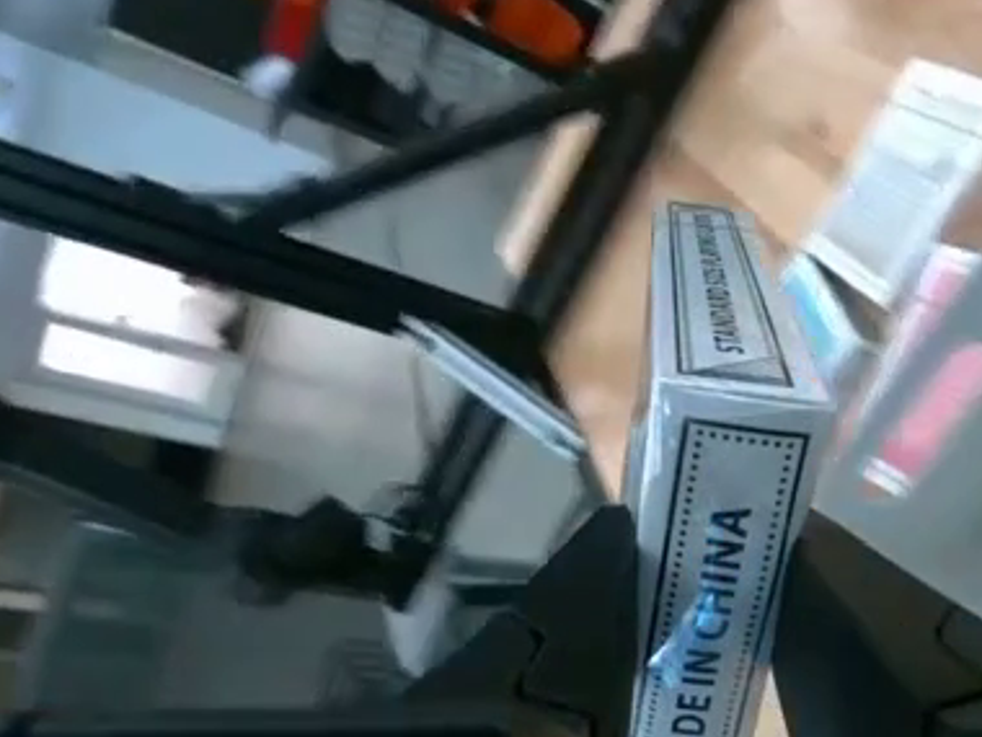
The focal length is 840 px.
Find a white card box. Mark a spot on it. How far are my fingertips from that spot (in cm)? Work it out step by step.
Where the fingertips would meet: pixel (694, 537), depth ≈ 10.9 cm
White card box: pixel (719, 531), depth ≈ 9.1 cm
Forward = object depth - fingertip depth = 9.1 - 10.9 = -1.8 cm
Right of the fingertips ≈ 0.1 cm
Down from the fingertips ≈ -0.4 cm
Straight-line distance = sqrt(forward^2 + right^2 + down^2) = sqrt((-1.8)^2 + 0.1^2 + (-0.4)^2) = 1.8 cm
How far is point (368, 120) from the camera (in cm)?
362.4
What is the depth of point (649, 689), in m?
0.101
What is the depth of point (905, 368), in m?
0.232
